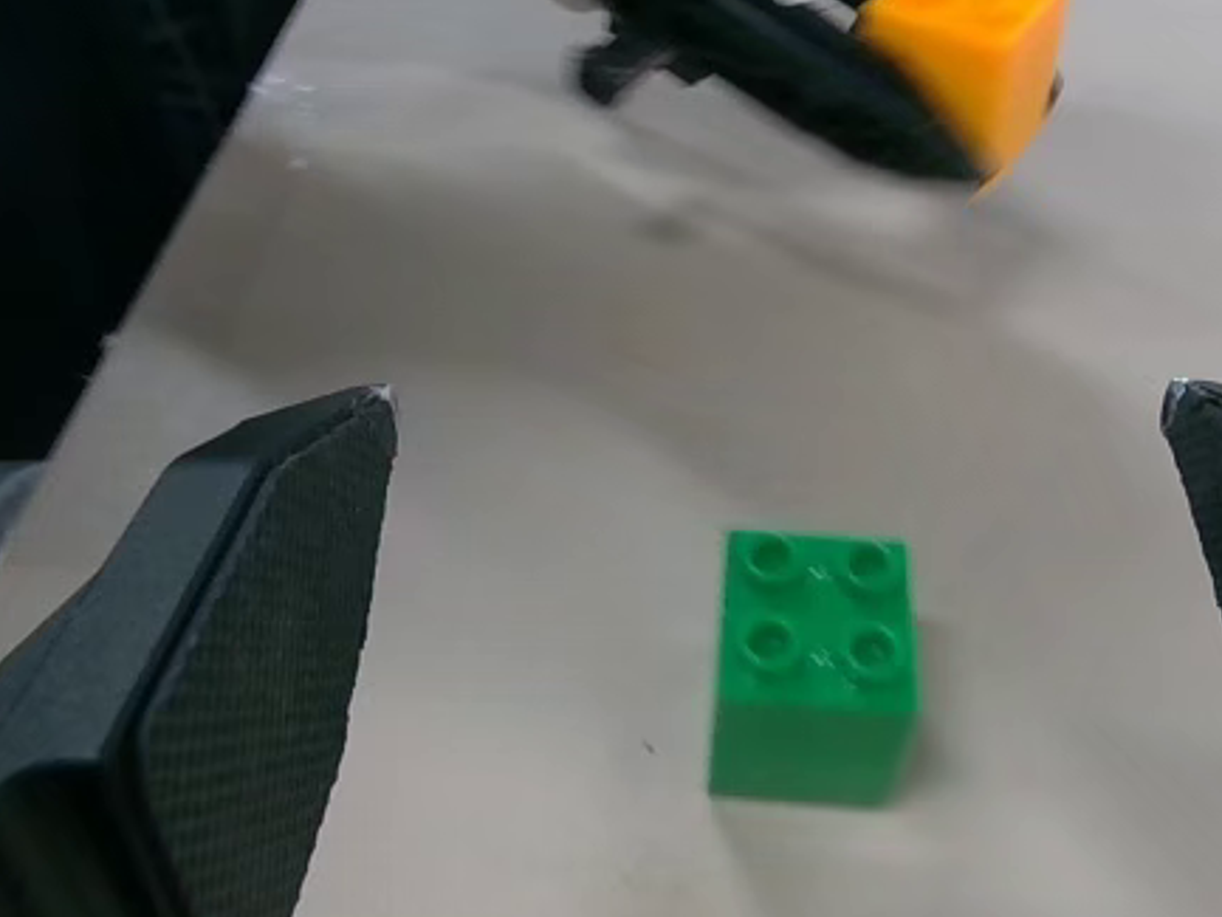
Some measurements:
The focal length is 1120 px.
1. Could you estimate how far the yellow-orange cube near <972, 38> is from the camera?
23.1 centimeters
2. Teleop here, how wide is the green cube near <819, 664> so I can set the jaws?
3.1 centimeters
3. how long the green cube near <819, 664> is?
4.8 centimeters
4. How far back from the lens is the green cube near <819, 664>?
17.2 centimeters
